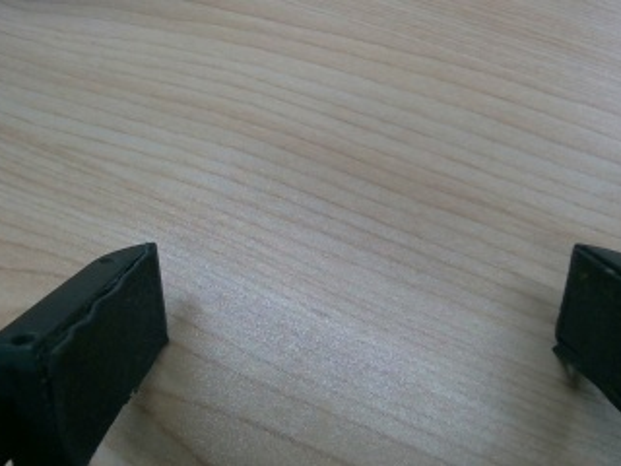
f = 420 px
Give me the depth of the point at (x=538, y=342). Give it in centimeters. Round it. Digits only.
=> 9
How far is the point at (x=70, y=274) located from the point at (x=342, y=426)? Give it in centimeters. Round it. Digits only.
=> 7
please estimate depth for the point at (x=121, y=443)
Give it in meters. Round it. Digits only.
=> 0.09
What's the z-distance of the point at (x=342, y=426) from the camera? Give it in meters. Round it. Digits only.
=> 0.09
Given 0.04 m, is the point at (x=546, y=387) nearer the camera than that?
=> No.
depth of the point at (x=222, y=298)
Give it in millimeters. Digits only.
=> 101
